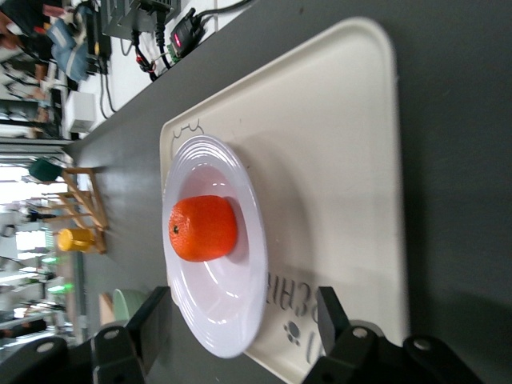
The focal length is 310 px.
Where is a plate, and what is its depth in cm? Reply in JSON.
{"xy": [219, 294], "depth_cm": 34.8}
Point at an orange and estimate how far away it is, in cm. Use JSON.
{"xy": [203, 231], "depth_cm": 29.2}
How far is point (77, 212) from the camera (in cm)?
103.1
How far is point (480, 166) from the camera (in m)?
0.15
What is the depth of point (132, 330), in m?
0.12
